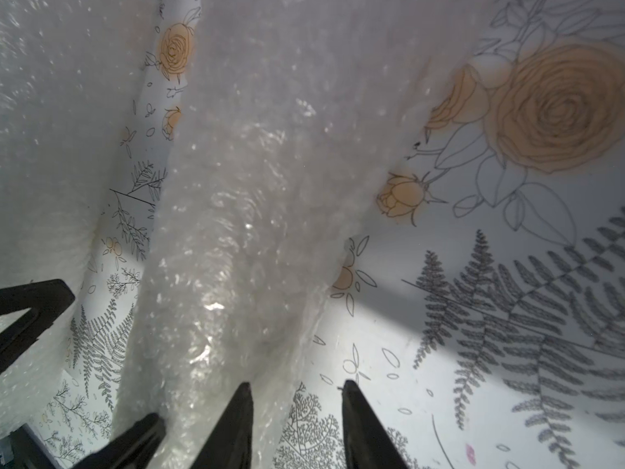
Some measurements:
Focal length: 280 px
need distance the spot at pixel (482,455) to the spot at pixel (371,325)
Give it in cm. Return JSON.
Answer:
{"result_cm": 6.4}
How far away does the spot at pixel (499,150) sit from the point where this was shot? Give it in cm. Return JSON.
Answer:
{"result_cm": 10.9}
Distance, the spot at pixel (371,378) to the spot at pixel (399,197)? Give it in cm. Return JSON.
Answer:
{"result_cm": 8.0}
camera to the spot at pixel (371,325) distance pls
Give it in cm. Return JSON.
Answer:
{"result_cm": 13.2}
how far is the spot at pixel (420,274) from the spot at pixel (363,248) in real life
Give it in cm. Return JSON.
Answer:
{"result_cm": 2.6}
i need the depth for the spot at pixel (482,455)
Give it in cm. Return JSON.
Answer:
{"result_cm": 11.9}
